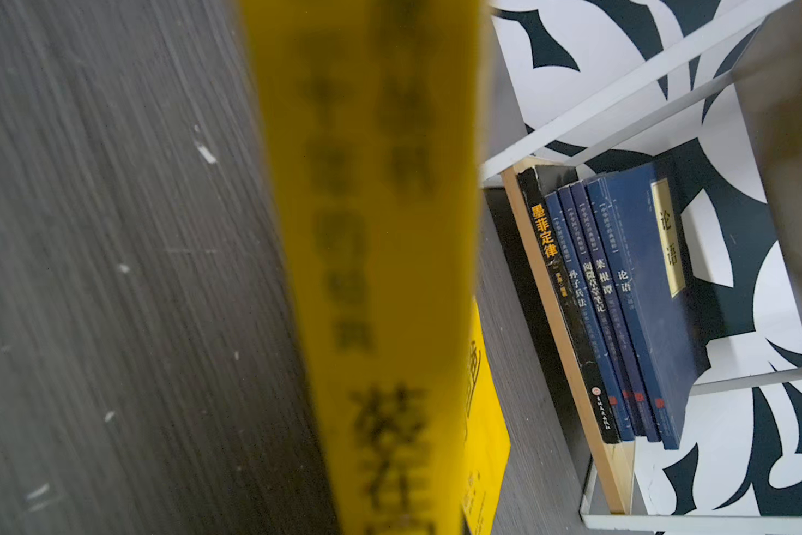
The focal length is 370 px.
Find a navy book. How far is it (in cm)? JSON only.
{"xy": [651, 256], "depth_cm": 28.6}
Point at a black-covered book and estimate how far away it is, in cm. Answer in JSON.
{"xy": [542, 179], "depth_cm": 27.1}
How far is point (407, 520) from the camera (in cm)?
4.7
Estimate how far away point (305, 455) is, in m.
0.127
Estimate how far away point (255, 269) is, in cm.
12.9
